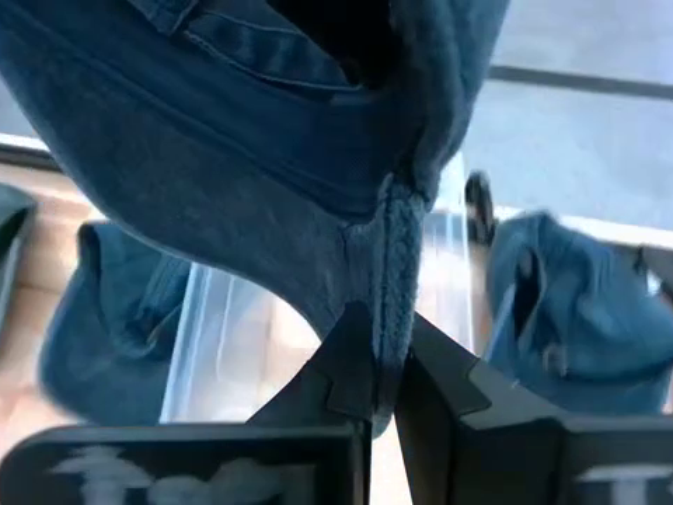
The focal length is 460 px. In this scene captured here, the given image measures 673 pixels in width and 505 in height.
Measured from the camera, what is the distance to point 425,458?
0.07 meters

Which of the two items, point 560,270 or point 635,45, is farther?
point 635,45

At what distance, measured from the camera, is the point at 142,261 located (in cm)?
46.3

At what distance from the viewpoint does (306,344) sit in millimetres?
431

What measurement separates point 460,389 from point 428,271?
40.7 centimetres

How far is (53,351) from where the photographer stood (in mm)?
415

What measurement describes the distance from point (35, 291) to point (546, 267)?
52.3 centimetres

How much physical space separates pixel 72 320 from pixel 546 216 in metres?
0.46

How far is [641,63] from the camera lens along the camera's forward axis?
1654 millimetres

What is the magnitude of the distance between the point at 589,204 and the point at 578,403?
4.038 feet

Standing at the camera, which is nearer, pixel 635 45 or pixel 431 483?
pixel 431 483

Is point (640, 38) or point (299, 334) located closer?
point (299, 334)

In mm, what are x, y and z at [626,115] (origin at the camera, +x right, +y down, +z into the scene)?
(1015, -479, 1561)

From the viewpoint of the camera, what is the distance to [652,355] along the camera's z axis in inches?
14.48

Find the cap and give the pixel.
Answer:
[220, 126]

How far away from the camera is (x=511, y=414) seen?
5.8 centimetres

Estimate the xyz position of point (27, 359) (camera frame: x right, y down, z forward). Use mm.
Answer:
(-309, 107, 457)

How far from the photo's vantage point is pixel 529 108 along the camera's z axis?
62.91 inches
